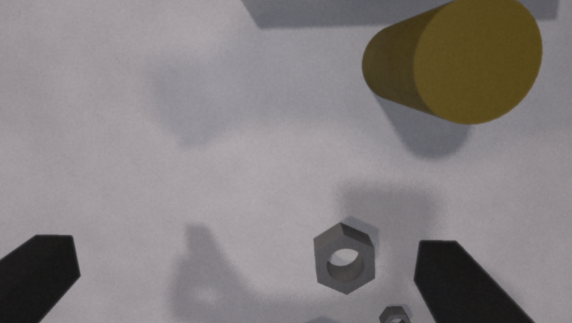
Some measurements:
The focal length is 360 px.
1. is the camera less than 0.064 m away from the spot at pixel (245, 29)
nope
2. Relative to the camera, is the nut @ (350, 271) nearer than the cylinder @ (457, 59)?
nope
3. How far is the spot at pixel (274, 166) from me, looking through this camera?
16.1 cm
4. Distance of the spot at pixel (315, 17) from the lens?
14.5 cm
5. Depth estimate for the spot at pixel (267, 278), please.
17.6 cm
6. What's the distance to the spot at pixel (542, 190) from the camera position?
16.3 cm
